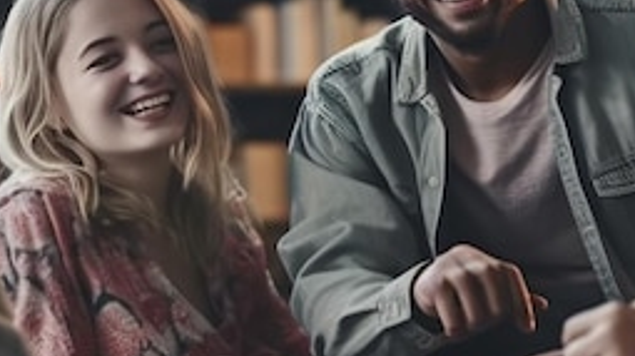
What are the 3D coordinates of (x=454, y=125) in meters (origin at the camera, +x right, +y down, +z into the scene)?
(0.18, -0.07, 3.43)

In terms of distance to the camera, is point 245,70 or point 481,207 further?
point 245,70

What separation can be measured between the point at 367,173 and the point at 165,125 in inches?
14.7

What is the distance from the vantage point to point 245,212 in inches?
136

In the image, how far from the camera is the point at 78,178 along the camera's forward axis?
315cm

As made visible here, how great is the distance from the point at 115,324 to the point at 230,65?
3585 millimetres

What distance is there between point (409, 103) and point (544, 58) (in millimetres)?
194

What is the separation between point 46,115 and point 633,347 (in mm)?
1162

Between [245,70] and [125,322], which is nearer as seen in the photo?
[125,322]

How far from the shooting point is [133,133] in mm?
3209

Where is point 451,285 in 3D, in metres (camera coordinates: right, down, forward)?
(0.16, 0.13, 2.99)

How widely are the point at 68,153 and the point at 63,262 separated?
0.70 ft

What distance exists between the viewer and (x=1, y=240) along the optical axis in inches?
122

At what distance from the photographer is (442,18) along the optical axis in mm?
3382

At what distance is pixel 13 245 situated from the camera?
121 inches

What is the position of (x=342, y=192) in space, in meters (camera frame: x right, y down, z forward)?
(0.03, 0.02, 3.45)

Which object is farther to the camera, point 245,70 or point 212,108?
point 245,70

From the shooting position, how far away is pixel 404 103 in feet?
11.3

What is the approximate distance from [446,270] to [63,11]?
628mm

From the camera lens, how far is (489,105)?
3442 mm

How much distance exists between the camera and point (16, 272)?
3.05 metres
